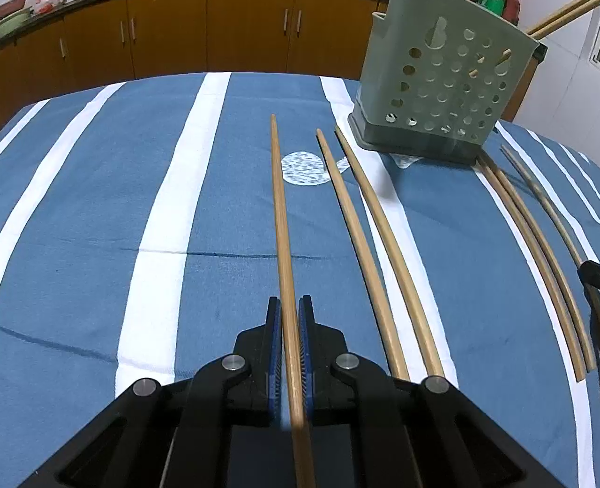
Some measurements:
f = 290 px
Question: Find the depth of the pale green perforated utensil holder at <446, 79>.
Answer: 17.0 centimeters

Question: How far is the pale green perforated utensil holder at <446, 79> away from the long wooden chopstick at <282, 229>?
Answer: 16.6 centimeters

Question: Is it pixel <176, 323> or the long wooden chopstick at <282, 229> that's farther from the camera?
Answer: the long wooden chopstick at <282, 229>

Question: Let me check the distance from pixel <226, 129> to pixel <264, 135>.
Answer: 3.2 centimeters

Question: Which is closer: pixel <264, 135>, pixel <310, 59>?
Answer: pixel <264, 135>

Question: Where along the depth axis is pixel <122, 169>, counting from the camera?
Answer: 17.4 centimeters

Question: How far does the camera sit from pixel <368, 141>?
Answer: 22.1 centimeters

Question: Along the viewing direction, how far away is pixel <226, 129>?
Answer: 21.4 centimeters

